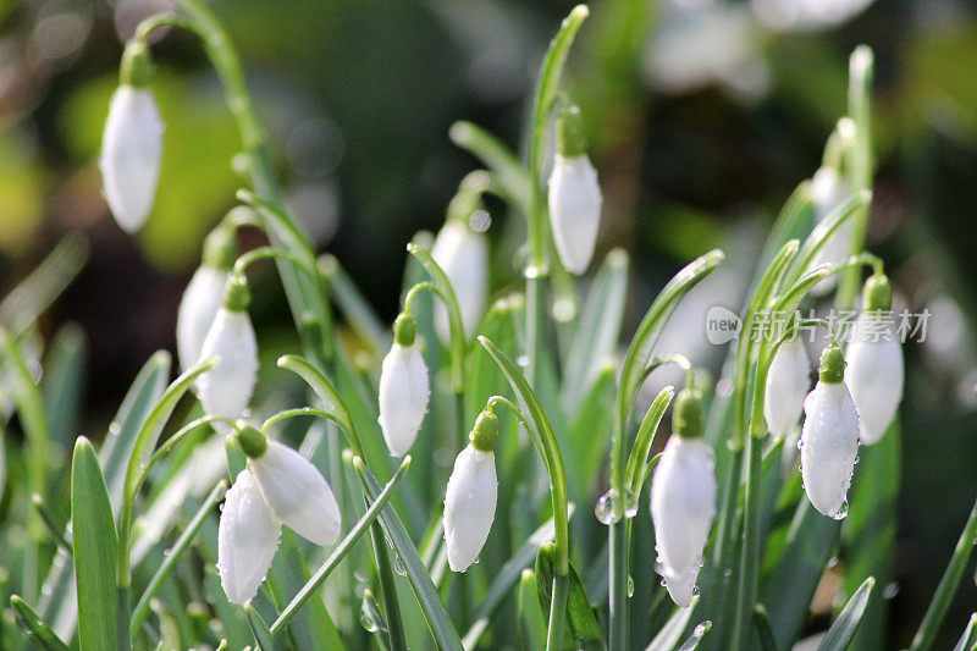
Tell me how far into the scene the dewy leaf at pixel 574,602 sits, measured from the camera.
218 mm
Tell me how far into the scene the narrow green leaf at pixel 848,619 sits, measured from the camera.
219 mm
